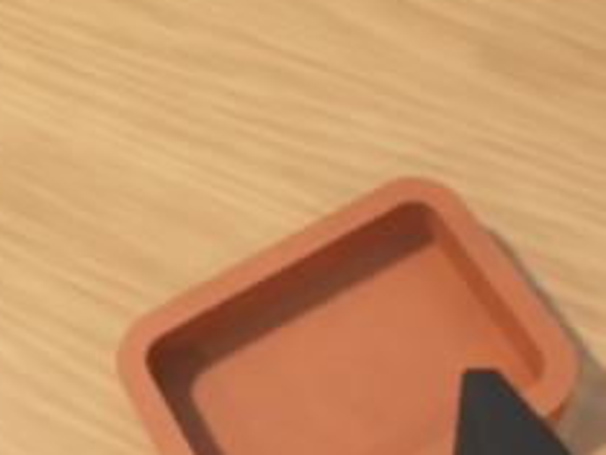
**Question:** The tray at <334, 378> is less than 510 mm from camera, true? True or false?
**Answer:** true

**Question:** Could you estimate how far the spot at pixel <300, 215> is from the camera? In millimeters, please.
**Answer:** Its depth is about 350 mm.

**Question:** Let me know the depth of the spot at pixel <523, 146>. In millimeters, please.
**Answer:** The spot at pixel <523, 146> sits about 357 mm away.

